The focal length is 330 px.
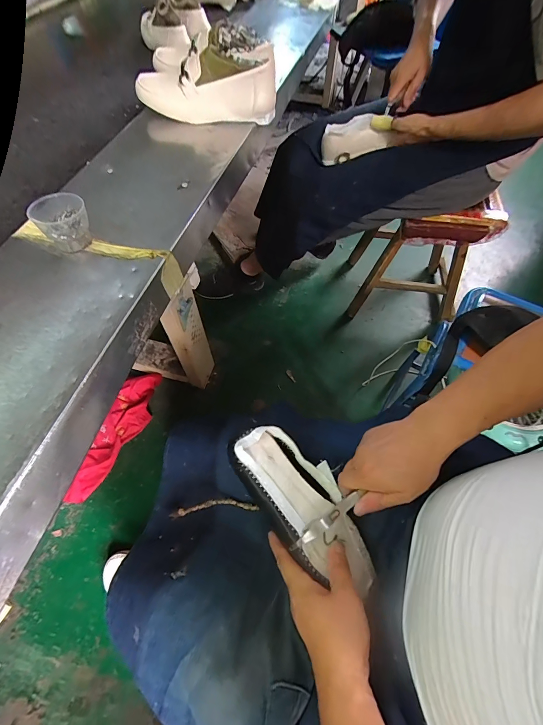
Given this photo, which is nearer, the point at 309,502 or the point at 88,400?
the point at 88,400

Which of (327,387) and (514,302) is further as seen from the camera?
(327,387)

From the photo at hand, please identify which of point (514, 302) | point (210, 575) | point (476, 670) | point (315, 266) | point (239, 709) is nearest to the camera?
point (476, 670)

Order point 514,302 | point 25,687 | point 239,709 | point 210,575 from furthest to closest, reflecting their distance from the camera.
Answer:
1. point 25,687
2. point 514,302
3. point 210,575
4. point 239,709

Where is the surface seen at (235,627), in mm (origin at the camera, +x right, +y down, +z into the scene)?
(-40, 293, 363)

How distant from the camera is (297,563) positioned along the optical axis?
0.363 metres

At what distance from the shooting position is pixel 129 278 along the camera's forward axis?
40.7cm

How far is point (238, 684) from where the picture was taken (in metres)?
0.317

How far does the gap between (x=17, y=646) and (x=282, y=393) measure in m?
0.906

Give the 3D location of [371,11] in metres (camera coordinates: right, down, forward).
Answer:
(0.319, -1.113, 1.041)

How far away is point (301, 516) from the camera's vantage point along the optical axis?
1.247 ft

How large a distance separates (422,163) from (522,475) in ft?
2.413

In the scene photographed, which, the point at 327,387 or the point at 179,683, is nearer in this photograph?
the point at 179,683

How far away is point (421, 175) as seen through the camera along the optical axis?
0.777 meters

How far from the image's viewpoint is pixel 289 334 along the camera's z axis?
3.931 feet

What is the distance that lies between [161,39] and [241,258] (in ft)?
2.057

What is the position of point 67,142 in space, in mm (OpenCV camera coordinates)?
(-408, -438, 654)

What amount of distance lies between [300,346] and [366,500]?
84.1 cm

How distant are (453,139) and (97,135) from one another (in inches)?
29.01

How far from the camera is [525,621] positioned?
0.209m

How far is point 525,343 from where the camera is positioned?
13.99 inches

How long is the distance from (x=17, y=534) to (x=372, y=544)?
376 mm

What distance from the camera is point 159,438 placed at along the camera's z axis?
1012 mm
